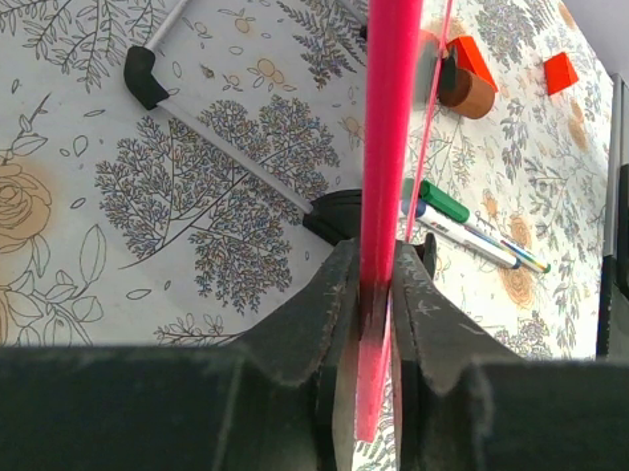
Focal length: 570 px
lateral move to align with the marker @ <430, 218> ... Right by 1.2 inches
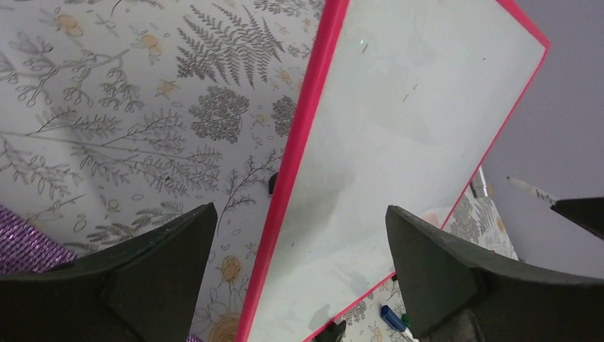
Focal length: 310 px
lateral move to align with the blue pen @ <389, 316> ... Right by 4.1 inches
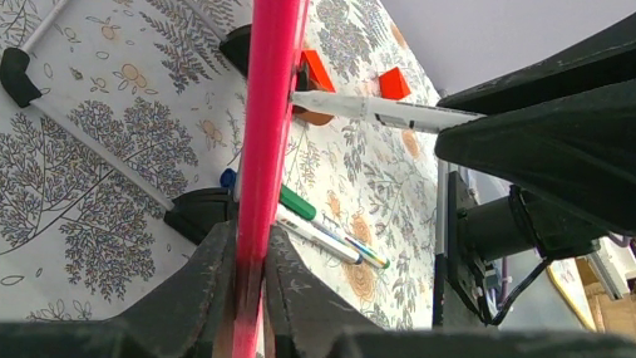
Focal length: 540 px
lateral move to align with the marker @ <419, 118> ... Right by 2.5 inches
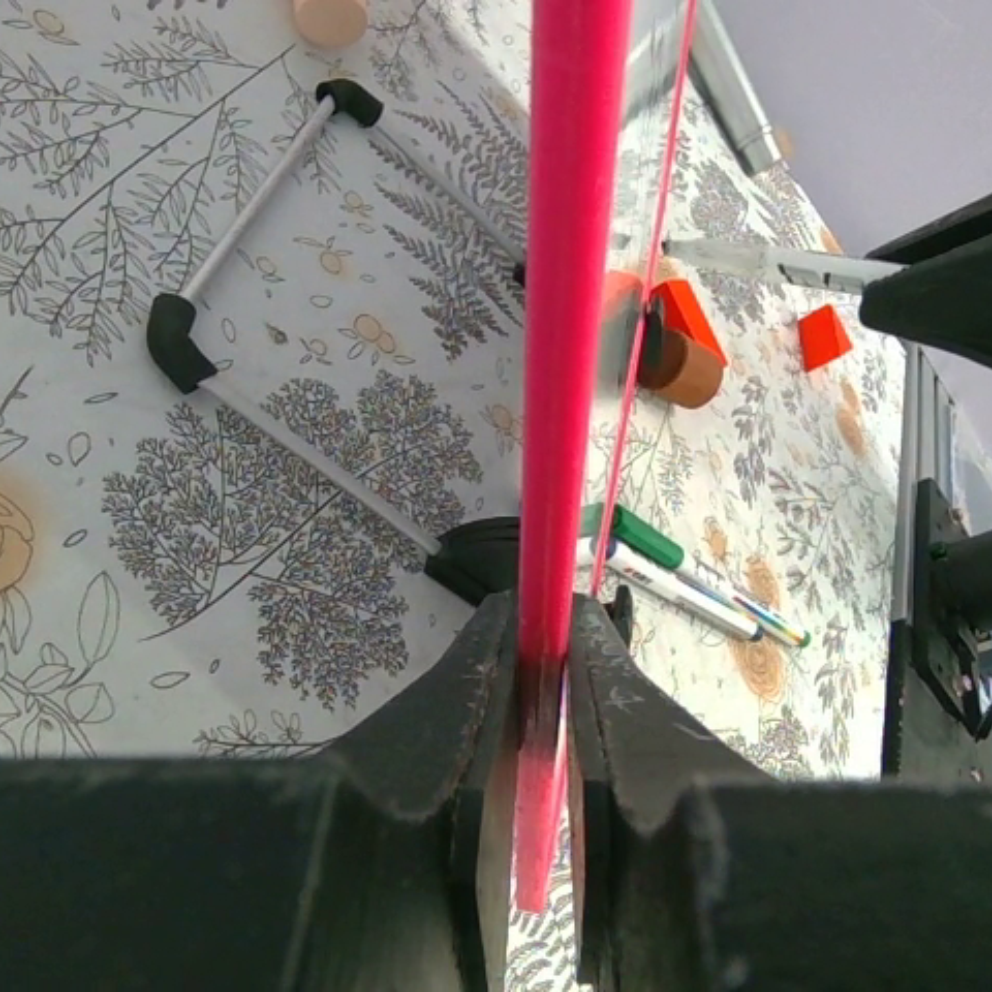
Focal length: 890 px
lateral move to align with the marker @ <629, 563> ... Right by 1.2 inches
